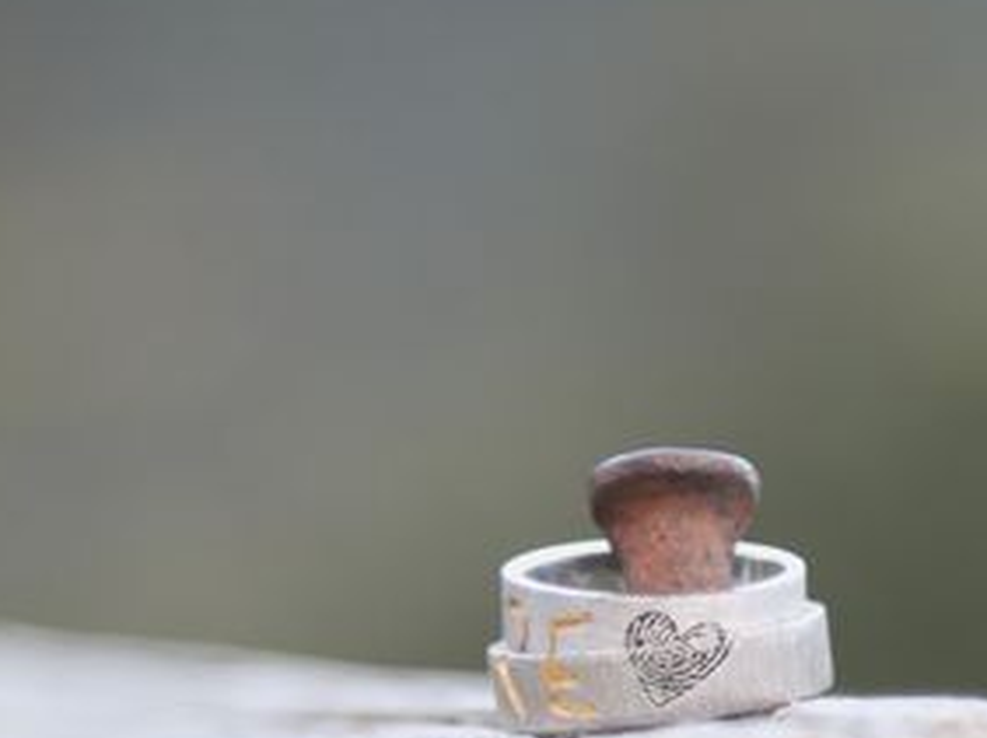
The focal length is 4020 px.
How long is the silver ring at (652, 641) at its longest point in inches?
Answer: 0.9 in
